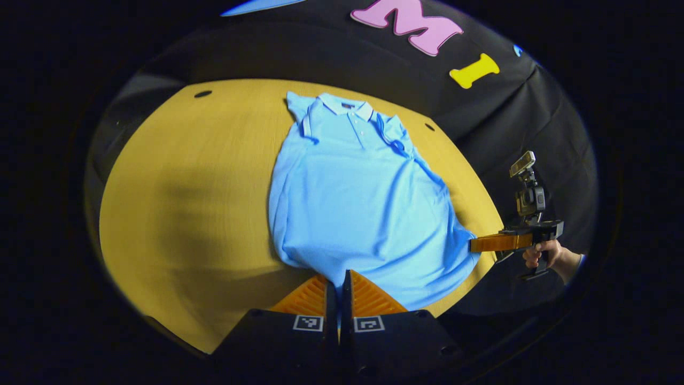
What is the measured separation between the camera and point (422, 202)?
306 millimetres

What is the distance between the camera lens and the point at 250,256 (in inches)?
5.85

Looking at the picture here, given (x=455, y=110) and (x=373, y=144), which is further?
(x=455, y=110)

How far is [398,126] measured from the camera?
44.4 centimetres

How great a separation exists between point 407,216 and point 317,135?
0.215 metres

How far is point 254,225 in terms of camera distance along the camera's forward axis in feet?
0.555

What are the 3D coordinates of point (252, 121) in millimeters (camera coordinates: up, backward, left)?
(158, -260, 174)

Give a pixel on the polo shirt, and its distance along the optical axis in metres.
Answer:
(355, 203), 0.245 metres

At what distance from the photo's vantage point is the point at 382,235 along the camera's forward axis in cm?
22.5

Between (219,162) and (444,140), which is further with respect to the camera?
(444,140)

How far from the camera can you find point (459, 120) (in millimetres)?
711

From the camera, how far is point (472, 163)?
72.2 centimetres

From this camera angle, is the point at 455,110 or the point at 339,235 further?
the point at 455,110

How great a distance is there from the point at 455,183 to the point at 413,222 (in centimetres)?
29.0

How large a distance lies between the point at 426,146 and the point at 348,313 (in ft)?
1.832

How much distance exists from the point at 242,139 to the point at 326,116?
0.202m

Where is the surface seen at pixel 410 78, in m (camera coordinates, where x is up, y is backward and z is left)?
(0.494, -0.461, -0.240)

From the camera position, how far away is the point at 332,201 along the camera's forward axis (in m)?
0.231

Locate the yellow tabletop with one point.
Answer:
[187, 214]
